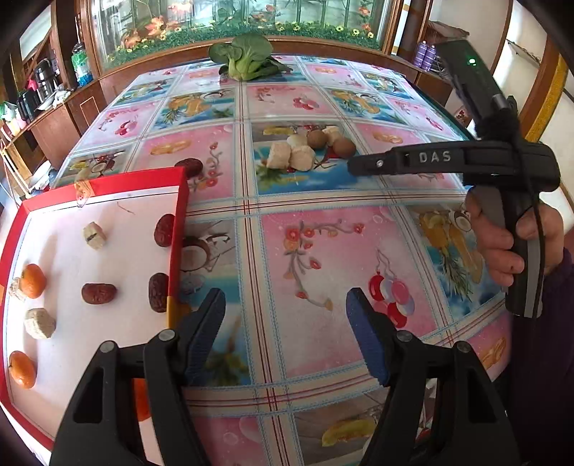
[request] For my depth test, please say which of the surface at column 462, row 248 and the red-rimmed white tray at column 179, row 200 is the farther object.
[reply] the surface at column 462, row 248
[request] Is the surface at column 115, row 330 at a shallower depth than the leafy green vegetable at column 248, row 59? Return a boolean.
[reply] true
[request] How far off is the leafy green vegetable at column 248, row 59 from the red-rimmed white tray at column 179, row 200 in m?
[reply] 0.332 m
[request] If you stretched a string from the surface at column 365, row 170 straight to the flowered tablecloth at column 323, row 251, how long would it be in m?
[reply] 0.082 m
